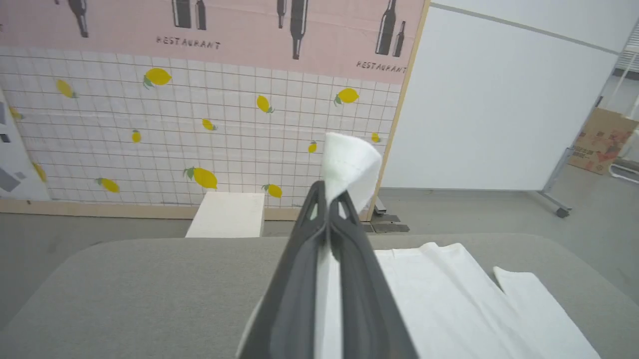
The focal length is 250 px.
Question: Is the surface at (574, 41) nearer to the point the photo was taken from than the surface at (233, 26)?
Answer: nope

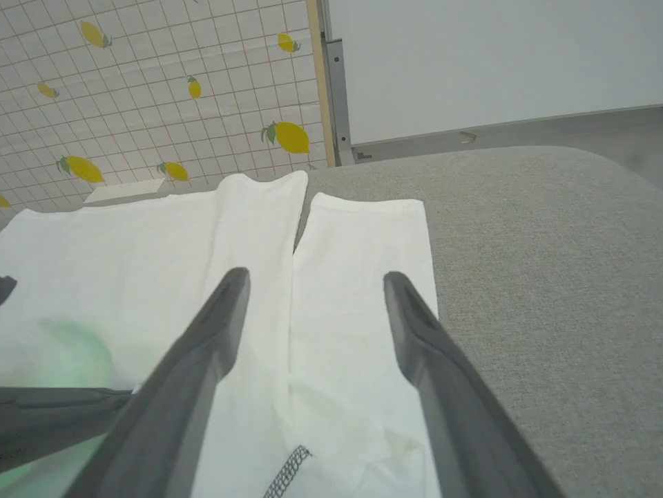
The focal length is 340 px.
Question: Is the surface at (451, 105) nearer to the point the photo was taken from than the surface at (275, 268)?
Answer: nope

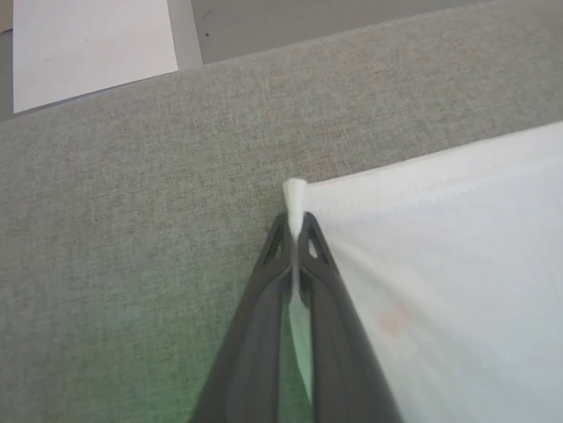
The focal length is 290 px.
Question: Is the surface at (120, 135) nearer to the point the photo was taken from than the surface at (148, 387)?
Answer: nope

